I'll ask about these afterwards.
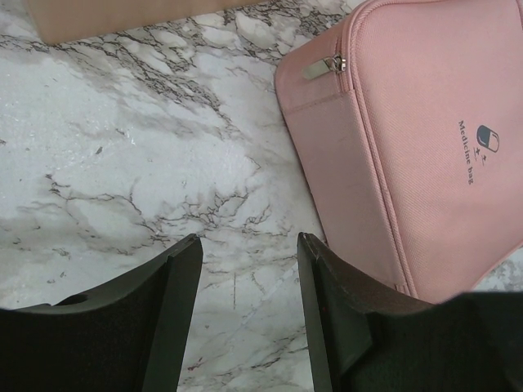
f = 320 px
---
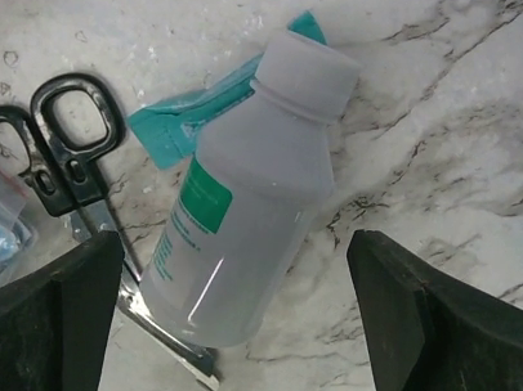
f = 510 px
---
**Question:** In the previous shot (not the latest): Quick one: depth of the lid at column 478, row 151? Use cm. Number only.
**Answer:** 26.0

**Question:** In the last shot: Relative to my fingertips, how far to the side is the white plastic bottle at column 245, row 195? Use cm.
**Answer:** right 0.3

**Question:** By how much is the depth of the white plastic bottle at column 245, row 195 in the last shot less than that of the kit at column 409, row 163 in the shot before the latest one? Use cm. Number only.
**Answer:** 8.4

